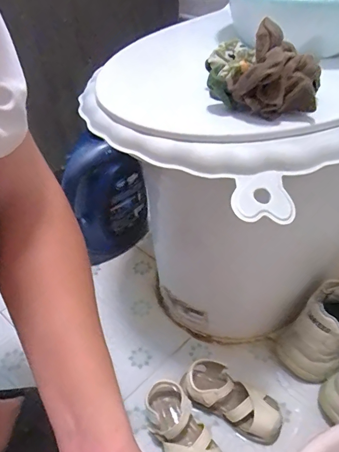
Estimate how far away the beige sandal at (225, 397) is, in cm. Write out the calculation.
Edges: (188, 370), (280, 433)
True size ≈ 16.8 cm
Size in pixels = sqrt((280 - 188)^2 + (433 - 370)^2) = 112 px
Focal length ≈ 390 px
Depth = focal length * true size / size in pixels = 390 * 16.8 / 112 = 58.5 cm
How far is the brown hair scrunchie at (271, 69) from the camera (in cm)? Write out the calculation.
Edges: (274, 22), (236, 104)
True size ≈ 8.5 cm
Size in pixels = sqrt((274 - 236)^2 + (104 - 22)^2) = 90 px
Depth = focal length * true size / size in pixels = 390 * 8.5 / 90 = 36.8 cm
